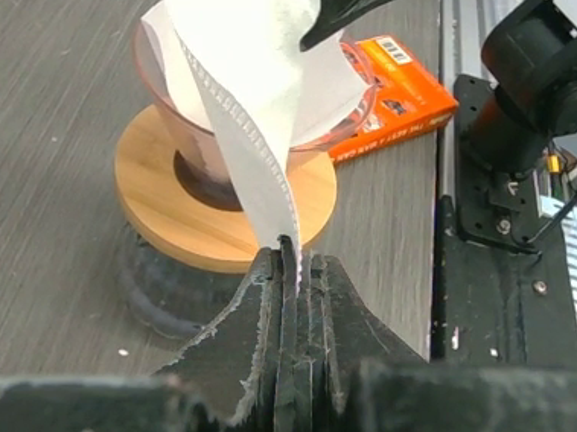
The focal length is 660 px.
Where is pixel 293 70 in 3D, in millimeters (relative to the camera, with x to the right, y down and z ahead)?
(1, -36, 161)

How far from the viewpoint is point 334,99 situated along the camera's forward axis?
29.1cm

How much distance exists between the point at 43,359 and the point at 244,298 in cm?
31.0

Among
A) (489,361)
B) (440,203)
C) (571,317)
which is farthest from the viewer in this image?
(440,203)

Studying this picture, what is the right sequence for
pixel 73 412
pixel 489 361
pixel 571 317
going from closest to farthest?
pixel 73 412 < pixel 489 361 < pixel 571 317

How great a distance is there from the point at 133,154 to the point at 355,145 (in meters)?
0.222

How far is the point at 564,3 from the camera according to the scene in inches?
17.57

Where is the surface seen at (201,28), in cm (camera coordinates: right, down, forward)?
(-1.8, -3.8, 13.3)

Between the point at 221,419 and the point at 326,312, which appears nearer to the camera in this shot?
the point at 221,419

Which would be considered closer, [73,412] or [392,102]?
[73,412]

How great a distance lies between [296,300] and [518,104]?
42.0 cm

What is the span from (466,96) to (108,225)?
1.147 ft

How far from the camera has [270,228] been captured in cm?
14.9

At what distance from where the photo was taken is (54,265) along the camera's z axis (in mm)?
418

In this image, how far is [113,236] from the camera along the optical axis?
44.0 centimetres

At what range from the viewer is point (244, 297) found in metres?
0.111

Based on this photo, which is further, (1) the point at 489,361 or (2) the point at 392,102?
(2) the point at 392,102

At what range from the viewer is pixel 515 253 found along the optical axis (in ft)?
1.680

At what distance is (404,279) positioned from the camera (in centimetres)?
47.7

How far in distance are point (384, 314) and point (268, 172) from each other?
0.332 meters

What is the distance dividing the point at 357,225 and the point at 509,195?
0.140 m

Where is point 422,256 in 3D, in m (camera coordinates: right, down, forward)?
(0.101, 0.030, 0.494)

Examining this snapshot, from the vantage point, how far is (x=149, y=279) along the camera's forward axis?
14.79 inches
